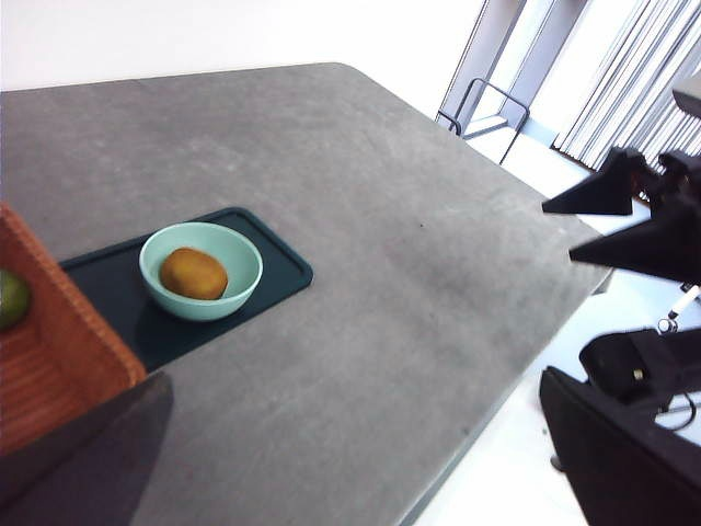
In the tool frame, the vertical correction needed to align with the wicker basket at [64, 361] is 158 mm down.
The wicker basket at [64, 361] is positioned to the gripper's left.
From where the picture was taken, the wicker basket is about 430 mm away.
